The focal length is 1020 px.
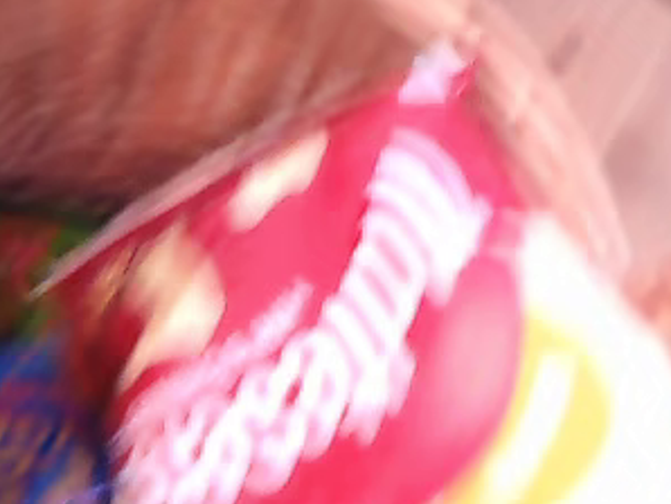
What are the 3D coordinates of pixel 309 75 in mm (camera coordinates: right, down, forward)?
(-7, -52, 311)

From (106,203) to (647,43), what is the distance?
0.23m

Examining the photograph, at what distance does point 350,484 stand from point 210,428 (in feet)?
0.10

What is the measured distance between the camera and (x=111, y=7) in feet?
0.89

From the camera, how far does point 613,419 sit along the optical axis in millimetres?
224

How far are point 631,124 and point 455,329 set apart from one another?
21.1 cm

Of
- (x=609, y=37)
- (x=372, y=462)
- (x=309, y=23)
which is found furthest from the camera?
(x=609, y=37)

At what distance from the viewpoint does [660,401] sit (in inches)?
9.05

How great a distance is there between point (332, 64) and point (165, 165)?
6.6 cm

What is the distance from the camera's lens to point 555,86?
396 mm

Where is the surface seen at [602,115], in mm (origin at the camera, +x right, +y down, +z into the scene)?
(105, -54, 396)

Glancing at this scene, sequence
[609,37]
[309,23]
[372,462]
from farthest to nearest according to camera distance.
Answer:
[609,37]
[309,23]
[372,462]

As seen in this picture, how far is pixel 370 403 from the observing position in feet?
0.70

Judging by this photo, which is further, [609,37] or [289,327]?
[609,37]

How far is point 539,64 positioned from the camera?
1.307 ft

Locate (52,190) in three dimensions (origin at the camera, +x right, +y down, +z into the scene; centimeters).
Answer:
(-8.0, -1.7, 30.8)

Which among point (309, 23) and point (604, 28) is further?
point (604, 28)

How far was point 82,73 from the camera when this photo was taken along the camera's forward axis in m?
0.28

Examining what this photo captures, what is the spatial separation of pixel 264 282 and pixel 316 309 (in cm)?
1.3

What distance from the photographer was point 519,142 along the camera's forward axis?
268 millimetres

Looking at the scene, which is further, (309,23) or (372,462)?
(309,23)

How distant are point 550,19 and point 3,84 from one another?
22.9cm

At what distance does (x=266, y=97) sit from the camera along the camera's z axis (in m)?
0.32
